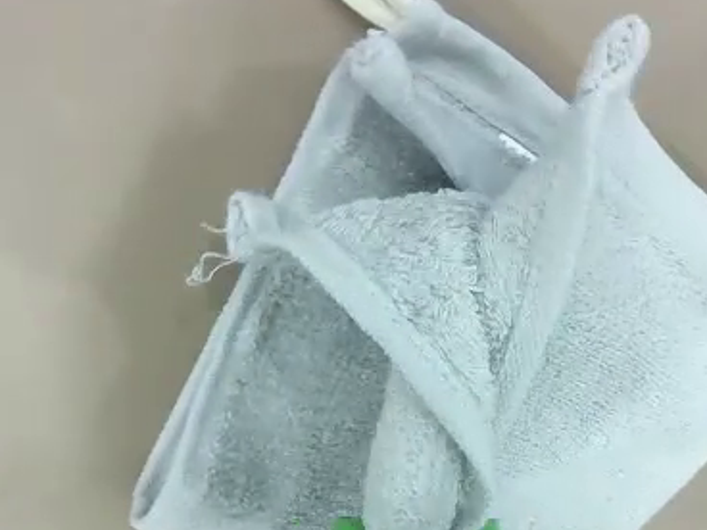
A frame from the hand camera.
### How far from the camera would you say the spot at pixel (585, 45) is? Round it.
Somewhere near 18 cm.

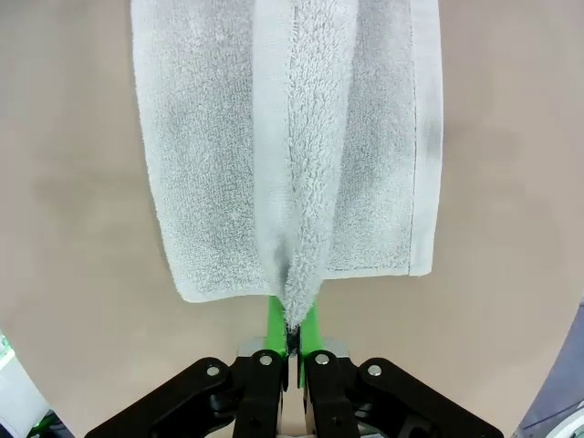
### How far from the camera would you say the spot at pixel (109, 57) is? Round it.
Somewhere near 15 cm.

